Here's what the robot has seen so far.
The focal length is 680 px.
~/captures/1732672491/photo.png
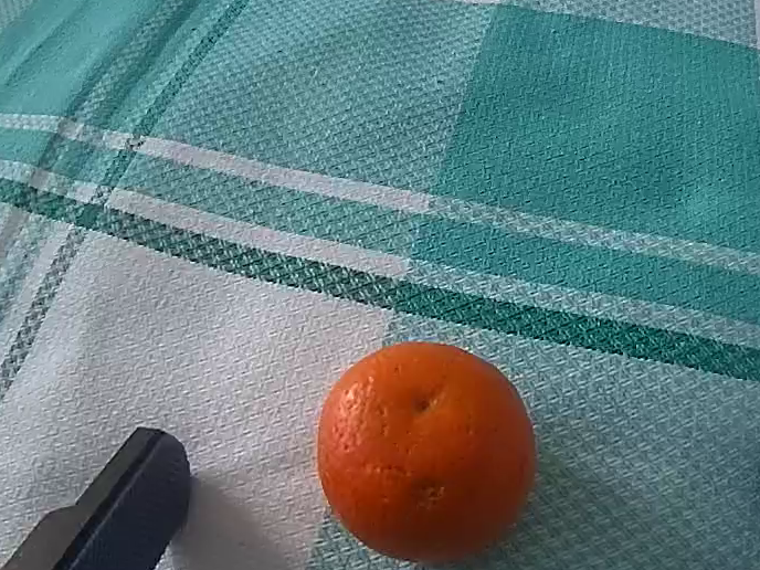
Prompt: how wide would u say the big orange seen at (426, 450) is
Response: Approximately 3.2 cm

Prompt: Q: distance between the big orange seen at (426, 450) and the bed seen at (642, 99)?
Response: Approximately 10.8 cm

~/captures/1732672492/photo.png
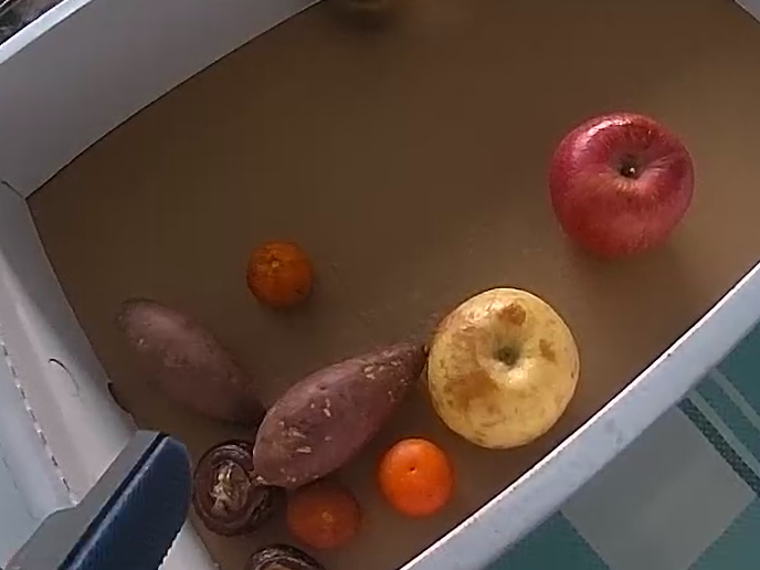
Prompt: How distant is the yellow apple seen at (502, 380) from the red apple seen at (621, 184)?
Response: Approximately 10.2 cm

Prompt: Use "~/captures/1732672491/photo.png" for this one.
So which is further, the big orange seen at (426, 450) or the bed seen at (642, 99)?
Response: The bed

